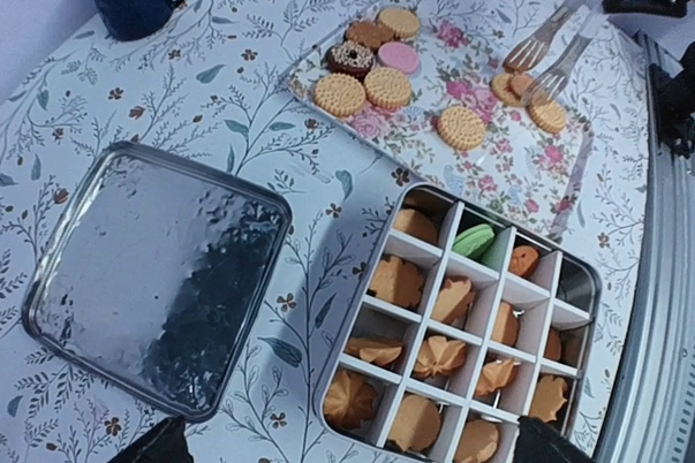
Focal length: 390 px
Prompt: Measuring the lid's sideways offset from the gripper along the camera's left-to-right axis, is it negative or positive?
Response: negative

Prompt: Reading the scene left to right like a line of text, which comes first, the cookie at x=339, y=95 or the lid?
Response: the lid

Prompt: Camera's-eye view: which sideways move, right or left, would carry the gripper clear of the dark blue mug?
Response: right

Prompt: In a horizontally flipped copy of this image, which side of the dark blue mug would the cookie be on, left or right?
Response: left

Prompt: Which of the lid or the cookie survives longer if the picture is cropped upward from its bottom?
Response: the cookie

